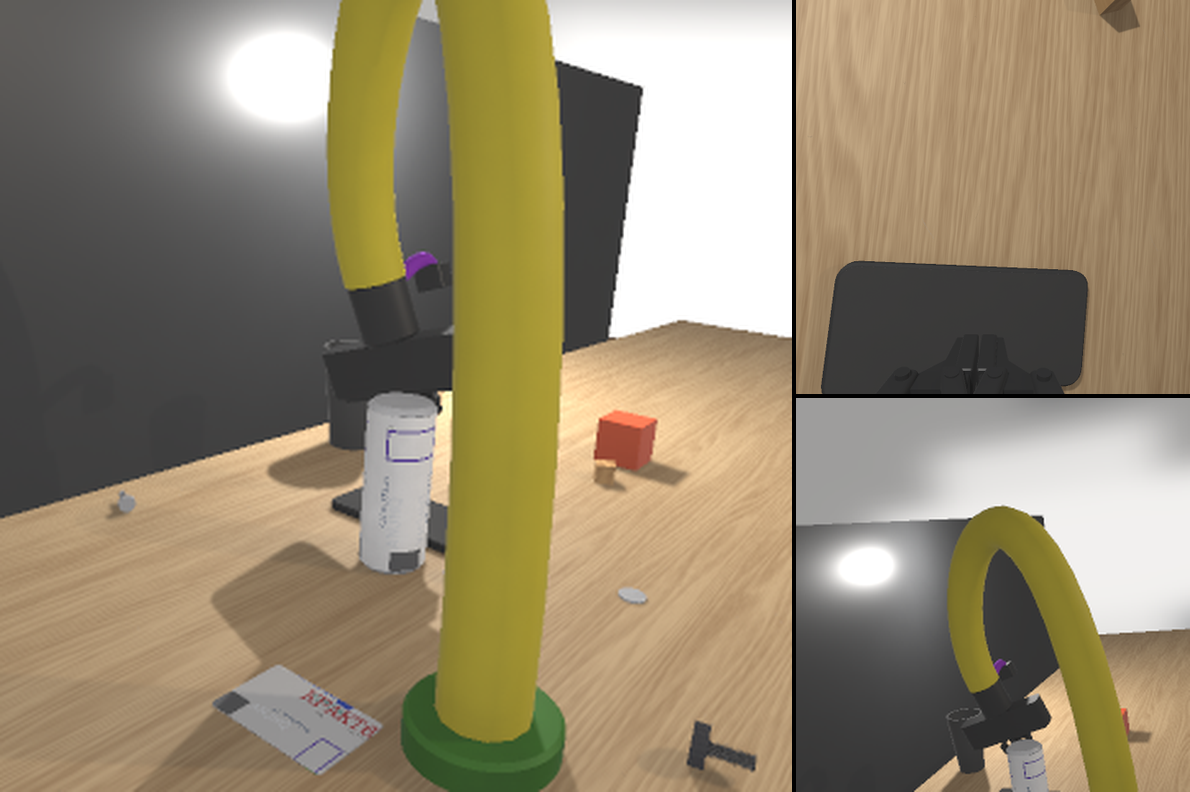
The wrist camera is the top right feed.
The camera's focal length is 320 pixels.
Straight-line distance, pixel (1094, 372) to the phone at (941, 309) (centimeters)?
11.8
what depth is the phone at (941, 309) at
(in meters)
0.184
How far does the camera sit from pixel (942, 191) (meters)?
0.194
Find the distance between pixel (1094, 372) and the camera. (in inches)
8.5
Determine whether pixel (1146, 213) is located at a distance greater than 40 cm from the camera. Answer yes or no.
no
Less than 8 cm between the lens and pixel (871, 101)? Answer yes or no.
no
